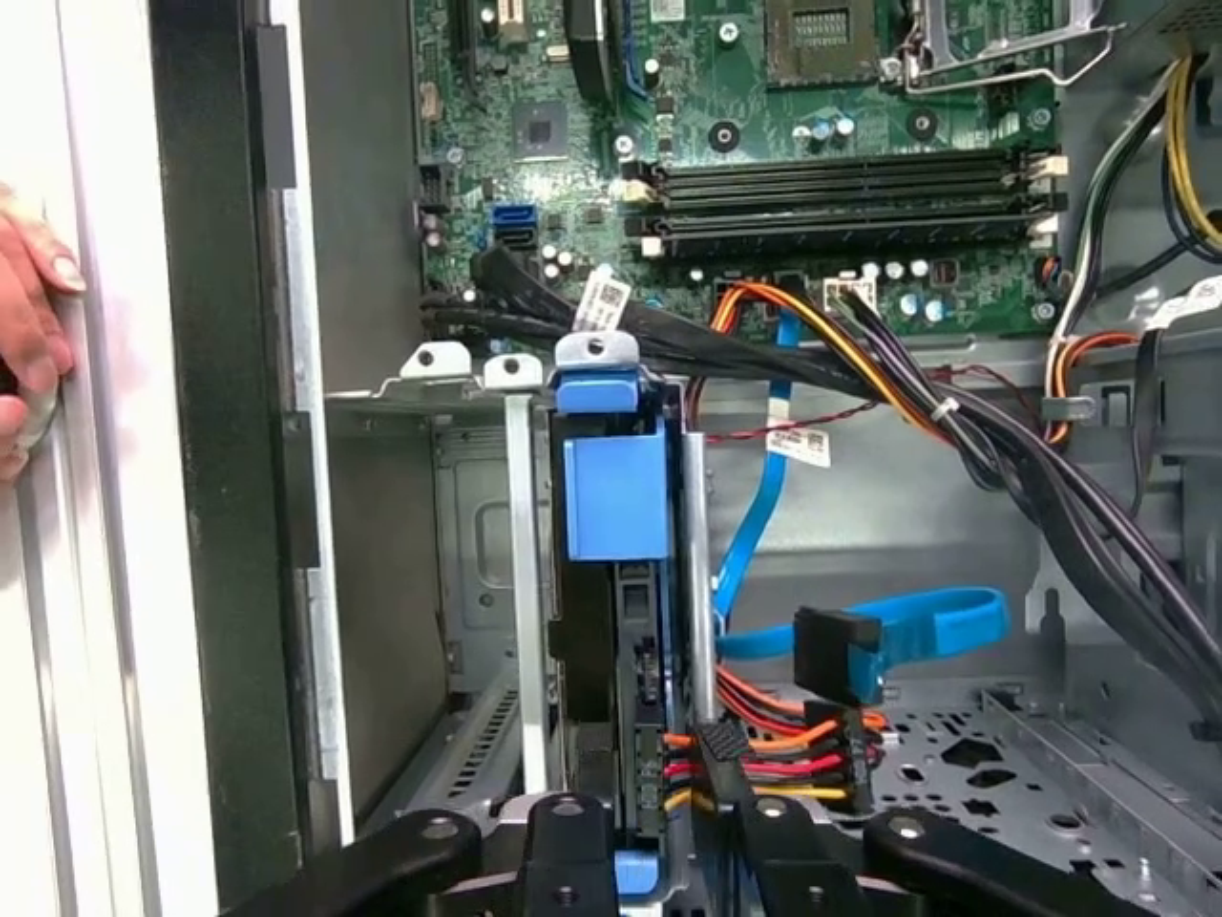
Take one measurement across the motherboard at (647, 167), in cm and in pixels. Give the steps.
Real span ≈ 23.1 cm
Edge pixels: (421, 167), (1047, 167)
Apparent span = 1047 − 421 = 626 px
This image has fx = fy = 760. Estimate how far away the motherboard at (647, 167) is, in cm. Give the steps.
Distance from the camera = focal length × real span ÷ apparent span = 760 × 23.1 ÷ 626 = 28.0 cm
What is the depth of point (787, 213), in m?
0.288
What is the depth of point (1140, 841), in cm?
19.9
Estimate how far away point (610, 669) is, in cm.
16.7
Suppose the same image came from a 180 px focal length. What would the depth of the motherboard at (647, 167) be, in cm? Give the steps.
Distance from the camera = focal length × real span ÷ apparent span = 180 × 23.1 ÷ 626 = 6.6 cm
